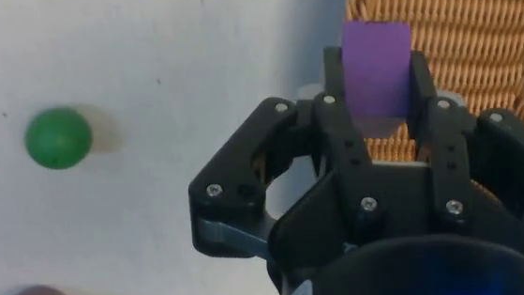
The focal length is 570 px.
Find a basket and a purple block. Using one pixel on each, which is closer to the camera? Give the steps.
Basket: at (494, 11), depth ≈ 39.7 cm
Purple block: at (373, 77), depth ≈ 21.2 cm
Compare the depths: 21.2 < 39.7
Closer: purple block
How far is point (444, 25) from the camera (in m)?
0.398
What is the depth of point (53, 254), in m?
0.502
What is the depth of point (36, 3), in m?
0.370
